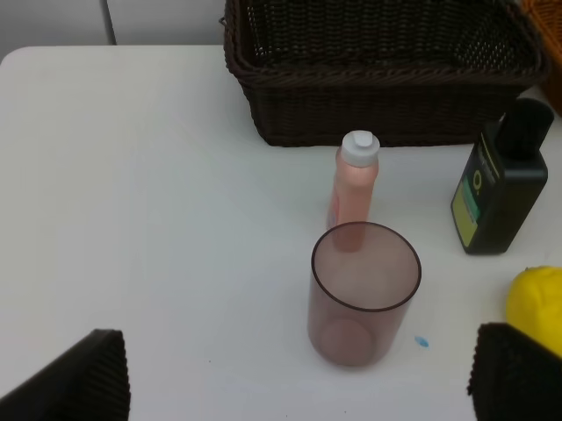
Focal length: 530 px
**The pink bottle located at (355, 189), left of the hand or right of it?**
Right.

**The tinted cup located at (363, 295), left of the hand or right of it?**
Right.

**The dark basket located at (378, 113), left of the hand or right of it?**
Right.

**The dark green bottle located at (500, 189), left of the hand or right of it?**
Right.

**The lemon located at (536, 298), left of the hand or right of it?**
Right.

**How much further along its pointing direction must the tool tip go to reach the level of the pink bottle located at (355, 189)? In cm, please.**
27.6 cm.

